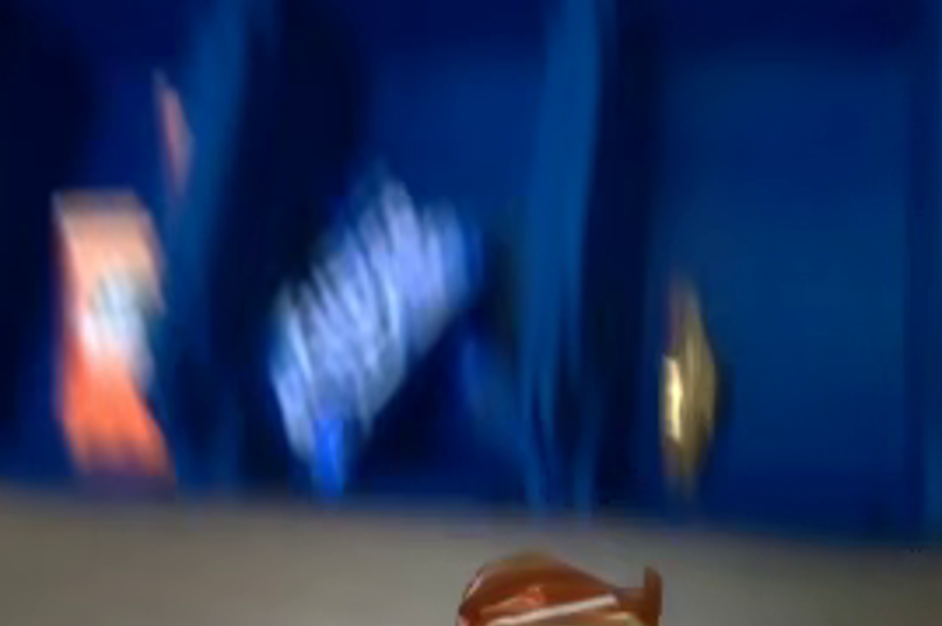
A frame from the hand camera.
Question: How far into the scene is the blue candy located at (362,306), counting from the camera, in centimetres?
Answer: I'd estimate 29.5 cm.

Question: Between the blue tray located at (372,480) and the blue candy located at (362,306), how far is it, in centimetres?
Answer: Around 5.0 cm, point to point.

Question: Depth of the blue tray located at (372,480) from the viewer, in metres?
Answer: I'd say 0.312 m.

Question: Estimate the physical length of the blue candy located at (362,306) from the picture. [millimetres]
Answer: Best guess, 69 mm.

